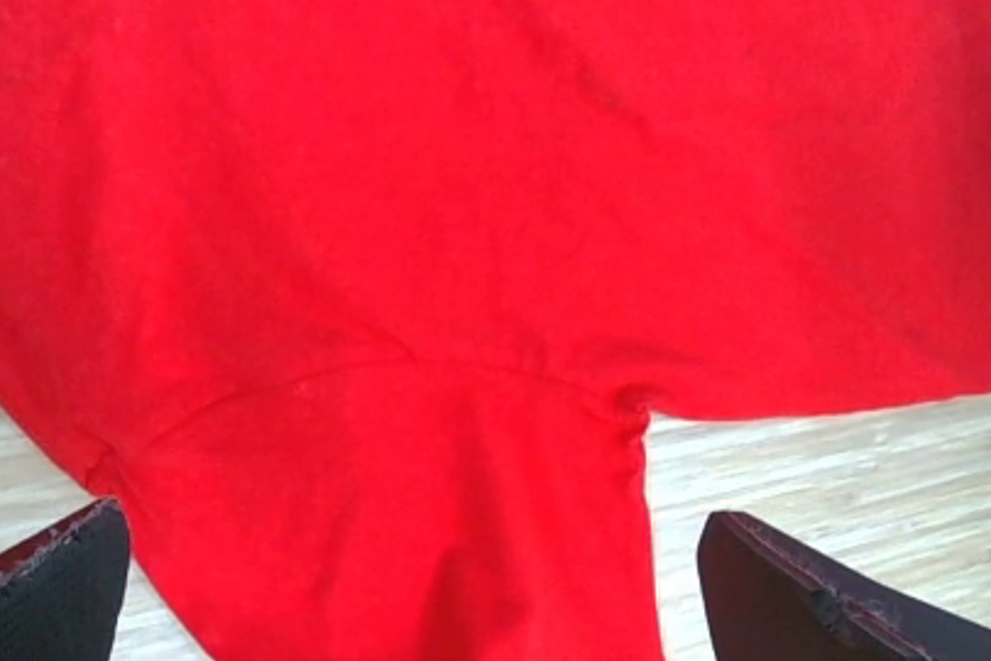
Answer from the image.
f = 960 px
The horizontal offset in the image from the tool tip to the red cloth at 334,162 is 31 millimeters to the left.
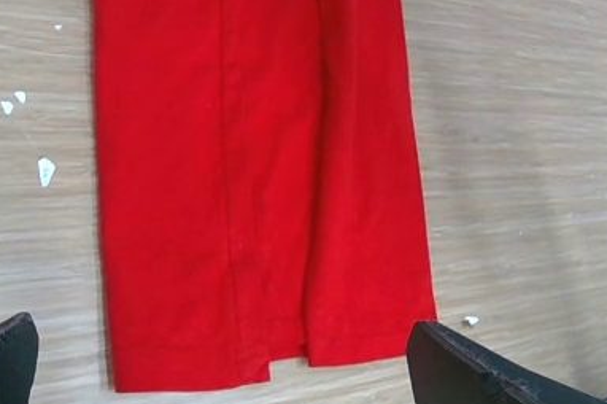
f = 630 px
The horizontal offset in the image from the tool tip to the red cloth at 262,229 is 19 millimeters to the right.
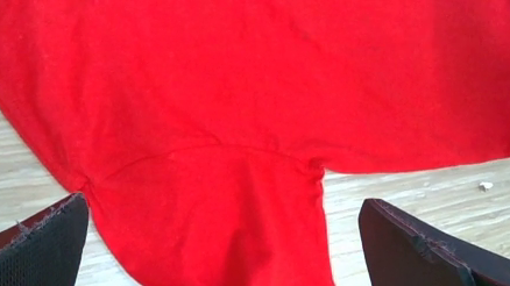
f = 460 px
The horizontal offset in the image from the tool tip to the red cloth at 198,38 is 25 millimeters to the left.
